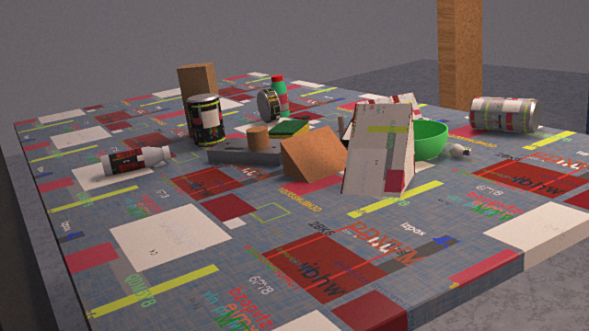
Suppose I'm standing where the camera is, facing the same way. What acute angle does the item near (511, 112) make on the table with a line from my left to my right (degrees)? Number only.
39
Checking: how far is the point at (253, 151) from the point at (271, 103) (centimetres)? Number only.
28.1
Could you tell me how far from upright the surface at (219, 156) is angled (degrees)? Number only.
0
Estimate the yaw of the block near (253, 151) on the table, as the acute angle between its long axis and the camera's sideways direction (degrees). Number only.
27
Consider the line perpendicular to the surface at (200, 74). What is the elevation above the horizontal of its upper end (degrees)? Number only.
0
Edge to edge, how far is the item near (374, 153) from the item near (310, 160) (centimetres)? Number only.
2.4
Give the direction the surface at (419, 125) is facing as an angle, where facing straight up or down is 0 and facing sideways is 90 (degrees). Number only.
83
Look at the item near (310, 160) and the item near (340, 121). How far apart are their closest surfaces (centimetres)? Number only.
8.7
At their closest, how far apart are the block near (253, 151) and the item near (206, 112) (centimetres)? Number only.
5.2
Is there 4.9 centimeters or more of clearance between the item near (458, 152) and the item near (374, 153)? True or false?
true
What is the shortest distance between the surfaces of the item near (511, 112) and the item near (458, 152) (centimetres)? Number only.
13.4
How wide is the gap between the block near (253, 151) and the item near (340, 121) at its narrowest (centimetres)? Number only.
9.0
